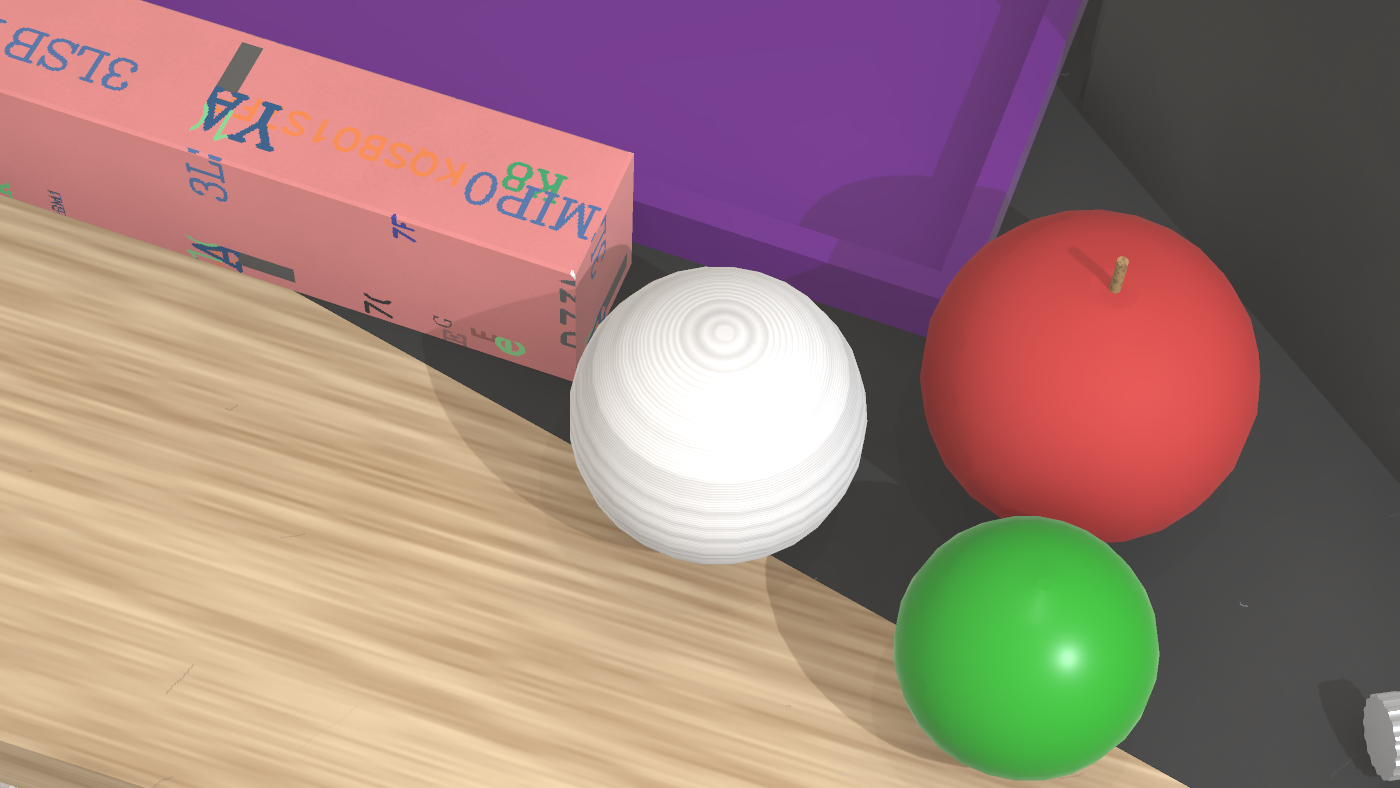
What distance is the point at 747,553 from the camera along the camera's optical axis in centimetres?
58.0

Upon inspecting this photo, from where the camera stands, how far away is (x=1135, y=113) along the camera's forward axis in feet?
2.170

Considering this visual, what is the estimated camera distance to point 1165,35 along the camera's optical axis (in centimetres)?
63.3

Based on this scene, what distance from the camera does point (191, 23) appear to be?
0.633 metres

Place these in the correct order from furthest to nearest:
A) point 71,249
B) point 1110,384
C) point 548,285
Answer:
1. point 71,249
2. point 548,285
3. point 1110,384

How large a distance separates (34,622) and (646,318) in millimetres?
156

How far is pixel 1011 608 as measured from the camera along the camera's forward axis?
0.544m

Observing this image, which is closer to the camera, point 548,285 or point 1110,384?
point 1110,384

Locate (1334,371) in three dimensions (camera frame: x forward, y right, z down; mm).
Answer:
(632, 152, -5)

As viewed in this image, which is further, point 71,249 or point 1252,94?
point 71,249

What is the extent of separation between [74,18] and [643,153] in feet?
0.470

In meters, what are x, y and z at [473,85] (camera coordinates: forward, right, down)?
(0.680, -0.058, -0.079)

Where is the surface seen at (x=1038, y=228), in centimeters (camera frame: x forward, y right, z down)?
(58.9, 7.5, -3.7)

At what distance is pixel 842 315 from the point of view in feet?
2.131

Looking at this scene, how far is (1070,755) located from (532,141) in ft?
0.621

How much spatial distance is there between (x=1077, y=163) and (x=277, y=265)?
204mm

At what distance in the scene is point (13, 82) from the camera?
621 millimetres

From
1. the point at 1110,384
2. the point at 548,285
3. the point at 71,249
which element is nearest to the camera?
the point at 1110,384

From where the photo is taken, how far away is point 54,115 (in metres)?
0.620

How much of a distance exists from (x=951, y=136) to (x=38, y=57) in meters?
0.227

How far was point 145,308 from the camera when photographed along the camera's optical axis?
64.3cm

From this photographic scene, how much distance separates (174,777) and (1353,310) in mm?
288
